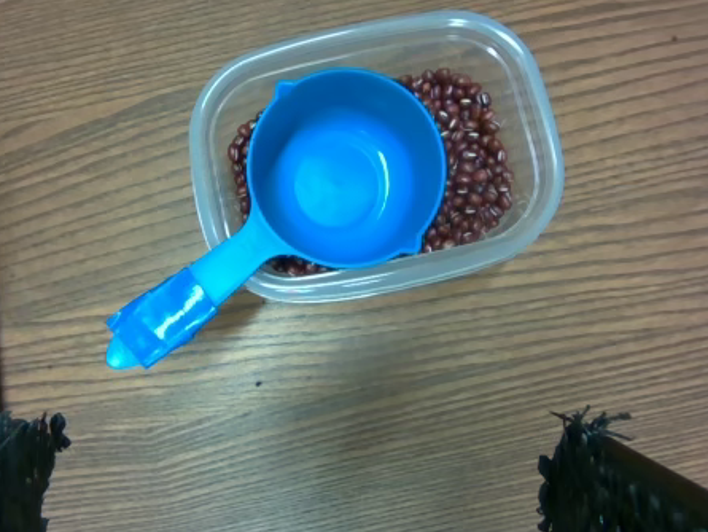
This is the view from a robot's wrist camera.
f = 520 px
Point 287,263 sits 22.8 centimetres from the camera.
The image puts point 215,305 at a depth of 21.1 centimetres.
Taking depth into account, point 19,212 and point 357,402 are 22.7 centimetres apart.
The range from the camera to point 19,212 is 28.9 centimetres.
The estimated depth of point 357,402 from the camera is 28.8 centimetres.
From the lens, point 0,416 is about 26.7 centimetres away.
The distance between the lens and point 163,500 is 27.8 centimetres.
